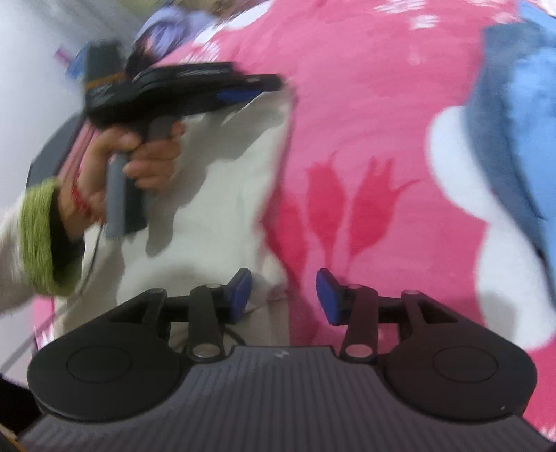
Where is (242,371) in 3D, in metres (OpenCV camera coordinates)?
(-0.009, 0.032, 0.051)

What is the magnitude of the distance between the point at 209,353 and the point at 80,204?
0.875 feet

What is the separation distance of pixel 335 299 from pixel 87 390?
0.293 ft

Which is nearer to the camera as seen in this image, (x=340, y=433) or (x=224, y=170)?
(x=340, y=433)

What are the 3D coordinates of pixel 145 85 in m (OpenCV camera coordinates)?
(-0.105, -0.108, 0.160)

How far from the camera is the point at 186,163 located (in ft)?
0.933

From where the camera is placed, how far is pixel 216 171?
0.257m

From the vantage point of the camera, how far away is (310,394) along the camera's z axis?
0.043m

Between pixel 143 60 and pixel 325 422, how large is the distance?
109.5 centimetres

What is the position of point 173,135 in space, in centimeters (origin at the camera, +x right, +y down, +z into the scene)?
(-10.1, -8.4, 21.7)

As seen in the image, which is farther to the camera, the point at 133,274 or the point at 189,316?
the point at 133,274

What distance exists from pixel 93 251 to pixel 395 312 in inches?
17.26

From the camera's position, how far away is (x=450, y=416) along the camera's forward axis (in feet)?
0.106

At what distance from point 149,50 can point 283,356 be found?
3.549 ft

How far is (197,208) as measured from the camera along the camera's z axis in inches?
9.87

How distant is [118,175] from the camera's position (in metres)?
0.200

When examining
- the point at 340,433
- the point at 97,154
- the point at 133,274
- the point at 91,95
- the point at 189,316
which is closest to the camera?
the point at 340,433

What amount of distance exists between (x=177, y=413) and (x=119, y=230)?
21.7 cm

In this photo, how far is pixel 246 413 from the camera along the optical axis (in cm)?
3.8

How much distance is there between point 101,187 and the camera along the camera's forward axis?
0.716ft

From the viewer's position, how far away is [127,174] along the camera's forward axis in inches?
7.94

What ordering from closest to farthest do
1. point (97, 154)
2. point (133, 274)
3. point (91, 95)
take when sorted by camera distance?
point (91, 95)
point (97, 154)
point (133, 274)

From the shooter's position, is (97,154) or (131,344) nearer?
(131,344)
